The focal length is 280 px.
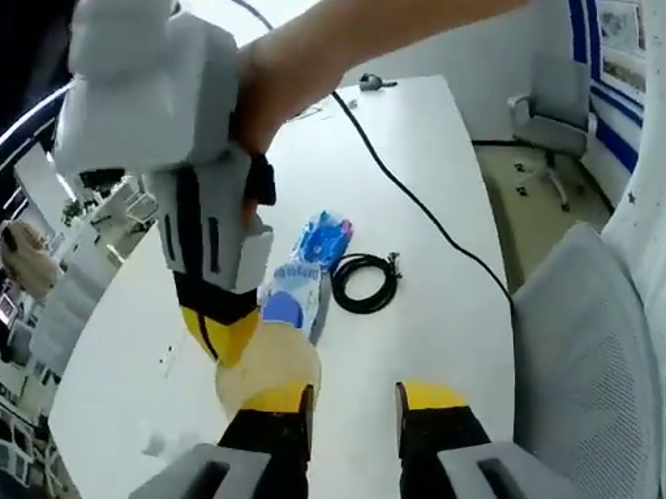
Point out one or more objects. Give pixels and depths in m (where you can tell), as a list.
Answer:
- smaller blue packet [325, 236]: 0.538 m
- coiled black cable [368, 285]
- white table [451, 331]: 0.337 m
- blue-and-white plastic packet [293, 300]: 0.434 m

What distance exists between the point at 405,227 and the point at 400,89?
47.58 inches

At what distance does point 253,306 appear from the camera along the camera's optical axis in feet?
0.473

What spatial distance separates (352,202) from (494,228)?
31.5cm

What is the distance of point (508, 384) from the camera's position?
256 mm

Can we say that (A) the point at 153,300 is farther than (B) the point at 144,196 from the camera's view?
No

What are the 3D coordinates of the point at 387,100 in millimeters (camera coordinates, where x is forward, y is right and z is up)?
(1178, 252, 727)

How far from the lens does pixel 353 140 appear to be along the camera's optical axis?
2.935 feet

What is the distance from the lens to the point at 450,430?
2.68 inches

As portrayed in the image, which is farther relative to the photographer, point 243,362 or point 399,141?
point 399,141

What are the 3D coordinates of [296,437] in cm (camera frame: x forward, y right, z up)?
(6.4, -1.1, -5.2)

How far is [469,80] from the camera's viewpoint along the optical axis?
1.701 meters

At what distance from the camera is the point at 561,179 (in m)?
1.499

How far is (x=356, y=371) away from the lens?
34.0 centimetres

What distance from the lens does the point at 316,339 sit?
0.395 m

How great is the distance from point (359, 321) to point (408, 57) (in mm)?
2196

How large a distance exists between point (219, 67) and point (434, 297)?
15.24 inches

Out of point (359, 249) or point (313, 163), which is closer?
point (359, 249)
